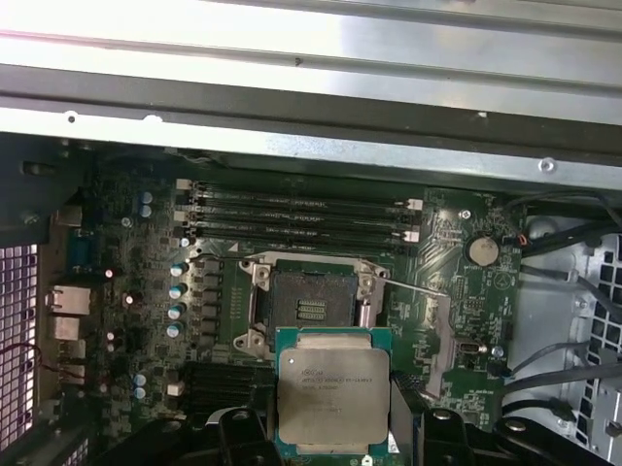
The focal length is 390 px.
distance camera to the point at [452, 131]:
11.2 cm
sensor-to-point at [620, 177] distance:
11.5 cm
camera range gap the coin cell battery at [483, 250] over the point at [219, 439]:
16.1 cm
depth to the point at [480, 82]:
28.4 cm
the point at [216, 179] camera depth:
26.0 cm
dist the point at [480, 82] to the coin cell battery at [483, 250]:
12.7 cm
